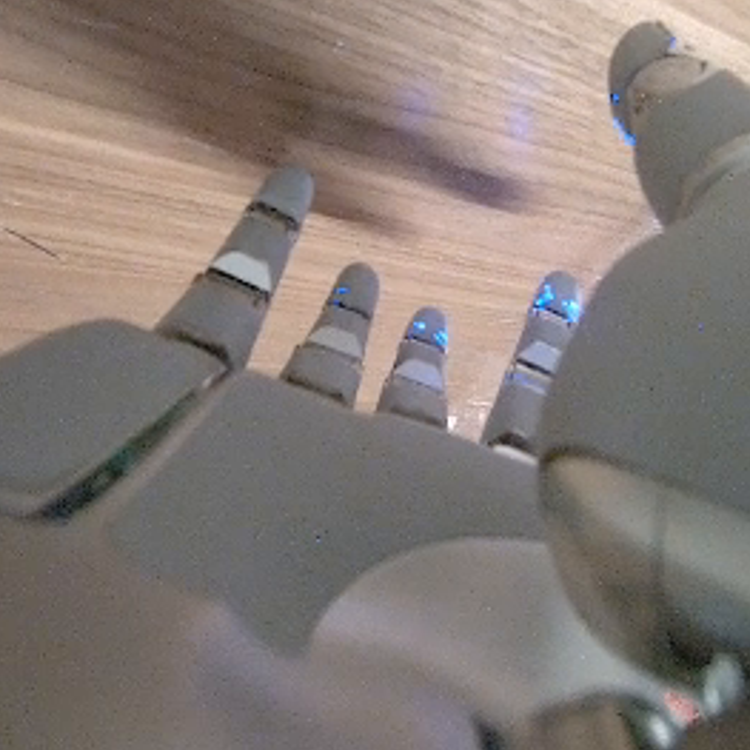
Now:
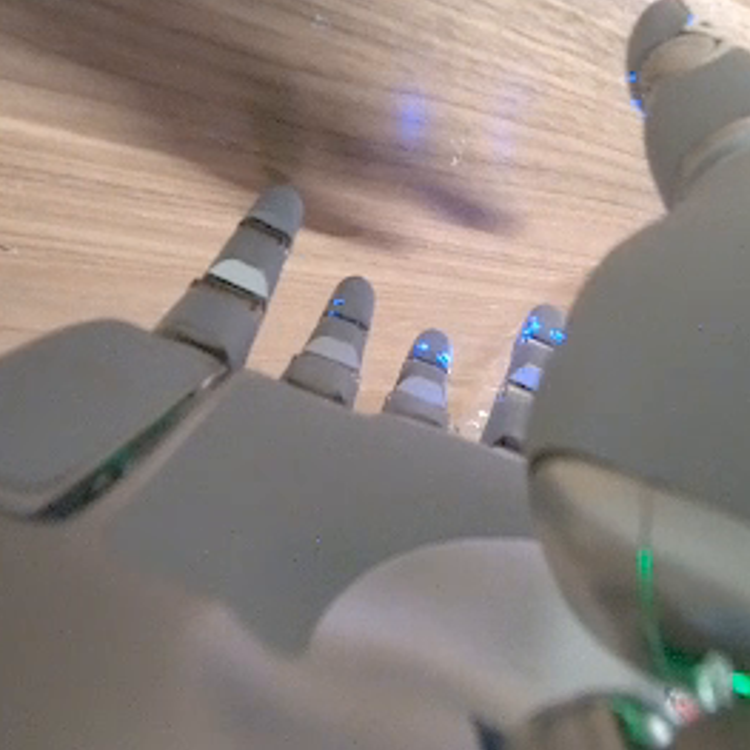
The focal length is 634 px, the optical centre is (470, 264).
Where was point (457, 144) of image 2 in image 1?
[465, 159]
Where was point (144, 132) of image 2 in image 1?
[183, 147]
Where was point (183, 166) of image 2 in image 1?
[217, 179]
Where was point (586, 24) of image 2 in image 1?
[579, 49]
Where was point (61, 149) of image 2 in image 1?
[110, 162]
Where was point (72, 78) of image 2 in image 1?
[123, 97]
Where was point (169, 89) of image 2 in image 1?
[207, 108]
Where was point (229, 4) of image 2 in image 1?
[262, 32]
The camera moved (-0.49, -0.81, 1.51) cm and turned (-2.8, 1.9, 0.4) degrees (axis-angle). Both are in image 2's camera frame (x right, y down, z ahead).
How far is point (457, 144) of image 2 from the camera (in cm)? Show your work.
Match in image 1: (465, 159)
Lens distortion: small, but non-square pixels can throw off triangulation
Depth ≈ 18.7 cm
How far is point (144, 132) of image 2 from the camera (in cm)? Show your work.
Match in image 1: (183, 147)
Lens distortion: small, but non-square pixels can throw off triangulation
Depth ≈ 16.8 cm
